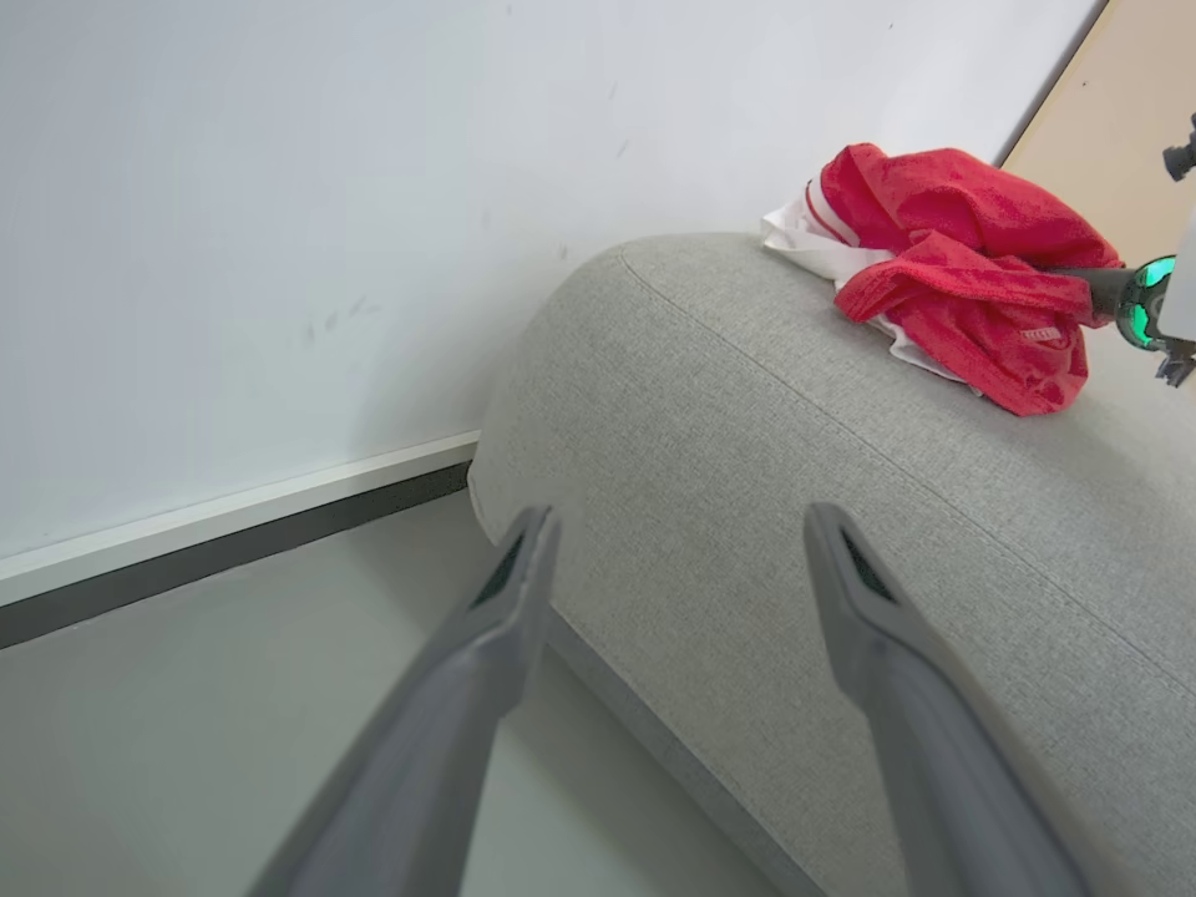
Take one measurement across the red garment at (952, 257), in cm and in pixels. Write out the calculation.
True size ~ 18.4 cm
Edge pixels: (820, 180), (1080, 332)
Apparent size = sqrt((1080 - 820)**2 + (332 - 180)**2) = 301 px
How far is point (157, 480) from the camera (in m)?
0.373
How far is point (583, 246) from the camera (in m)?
0.540
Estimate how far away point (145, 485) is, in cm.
36.9
